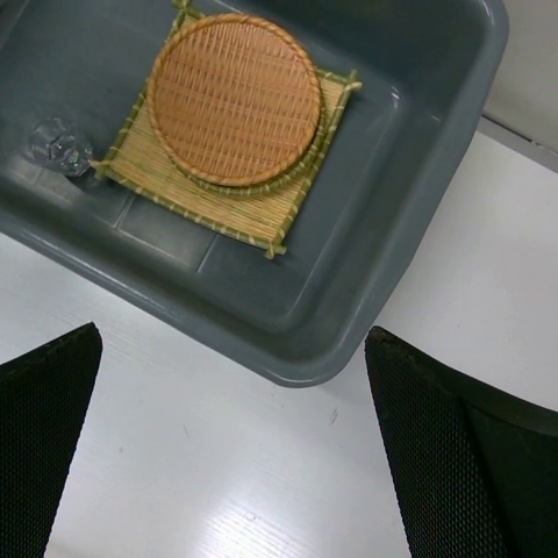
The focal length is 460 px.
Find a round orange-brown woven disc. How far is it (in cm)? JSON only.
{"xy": [233, 92], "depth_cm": 47.8}
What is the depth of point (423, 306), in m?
0.506
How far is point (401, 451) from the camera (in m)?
0.114
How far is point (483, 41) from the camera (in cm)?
37.8
